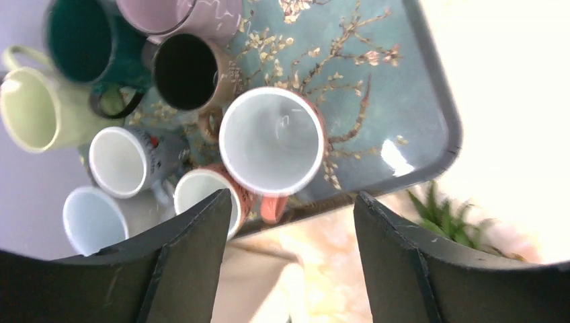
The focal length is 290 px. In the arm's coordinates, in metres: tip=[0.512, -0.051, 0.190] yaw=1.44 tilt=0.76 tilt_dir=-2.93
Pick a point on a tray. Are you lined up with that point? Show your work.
Tray: at (345, 50)
Where the gripper would land, going straight down: (317, 173)
Gap right in the image ≈ 0.005 m
Gap up in the image ≈ 0.106 m
Image right, in the arm's axes = (cos(yaw), sin(yaw)) = (cos(1.44), sin(1.44)) = (0.130, 0.991)
Image up, in the arm's axes = (-sin(yaw), cos(yaw)) = (-0.991, 0.130)
Move = gap right × image right + gap up × image up = 0.005 × (0.130, 0.991) + 0.106 × (-0.991, 0.130) = (-0.104, 0.019) m
Target = tip + move = (0.512, -0.051) + (-0.104, 0.019) = (0.408, -0.032) m
Length of the move = √((-0.104)² + 0.019²) = 0.106 m
Lined up (within 0.02 m)? 0.106 ≥ 0.02, so no
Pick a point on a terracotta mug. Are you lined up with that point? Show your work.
Terracotta mug: at (196, 73)
Where the gripper would land, going straight down: (317, 173)
Gap right in the image ≈ -0.121 m
Gap up in the image ≈ 0.080 m
Image right, in the arm's axes = (cos(yaw), sin(yaw)) = (cos(1.44), sin(1.44)) = (0.130, 0.991)
Image up, in the arm's axes = (-sin(yaw), cos(yaw)) = (-0.991, 0.130)
Move = gap right × image right + gap up × image up = -0.121 × (0.130, 0.991) + 0.080 × (-0.991, 0.130) = (-0.095, -0.110) m
Target = tip + move = (0.512, -0.051) + (-0.095, -0.110) = (0.417, -0.161) m
Length of the move = √((-0.095)² + (-0.110)²) = 0.145 m
Lined up (within 0.02 m)? 0.145 ≥ 0.02, so no
